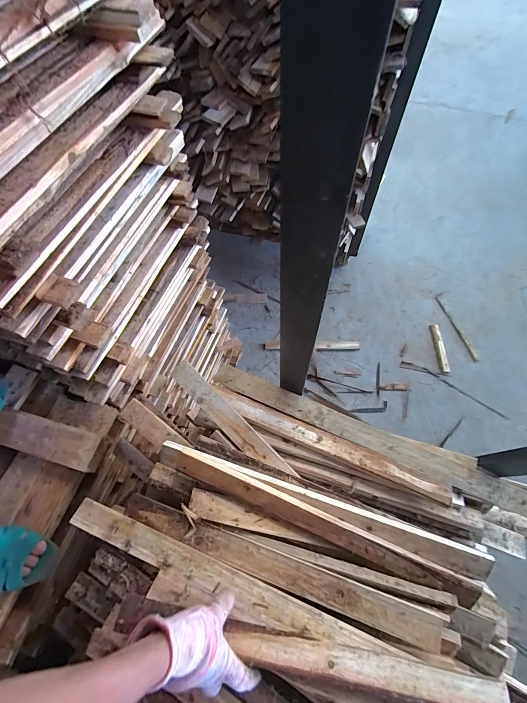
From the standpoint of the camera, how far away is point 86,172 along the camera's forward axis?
50.3 centimetres

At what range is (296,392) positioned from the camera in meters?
0.63

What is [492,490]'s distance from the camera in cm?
56.0

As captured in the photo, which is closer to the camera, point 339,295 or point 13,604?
point 13,604

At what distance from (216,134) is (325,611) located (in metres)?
1.42

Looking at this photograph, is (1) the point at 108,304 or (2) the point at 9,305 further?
(1) the point at 108,304

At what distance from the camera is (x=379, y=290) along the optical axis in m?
1.82

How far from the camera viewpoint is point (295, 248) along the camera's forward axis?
27.8 centimetres

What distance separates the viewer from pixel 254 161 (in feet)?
4.41

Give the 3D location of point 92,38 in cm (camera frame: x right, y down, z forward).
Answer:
(-23.5, -42.9, 44.7)

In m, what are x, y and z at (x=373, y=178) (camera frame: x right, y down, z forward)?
(0.451, -0.711, 1.339)

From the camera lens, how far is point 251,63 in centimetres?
105.1

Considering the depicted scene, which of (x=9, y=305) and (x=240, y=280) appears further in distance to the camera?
(x=240, y=280)

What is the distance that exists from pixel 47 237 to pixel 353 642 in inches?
26.62

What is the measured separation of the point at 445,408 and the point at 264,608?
1.41 metres

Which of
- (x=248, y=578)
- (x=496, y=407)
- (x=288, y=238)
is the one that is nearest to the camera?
(x=288, y=238)

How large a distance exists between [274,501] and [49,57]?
0.70 metres

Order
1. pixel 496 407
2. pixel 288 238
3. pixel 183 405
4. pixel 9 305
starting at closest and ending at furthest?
pixel 288 238 → pixel 9 305 → pixel 183 405 → pixel 496 407

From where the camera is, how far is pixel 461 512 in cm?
55.9

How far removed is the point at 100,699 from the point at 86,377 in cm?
47.7

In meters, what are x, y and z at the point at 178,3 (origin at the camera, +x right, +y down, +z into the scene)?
(-0.264, -1.086, 1.017)

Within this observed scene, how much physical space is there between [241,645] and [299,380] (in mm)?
374

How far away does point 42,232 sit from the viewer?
0.45 metres
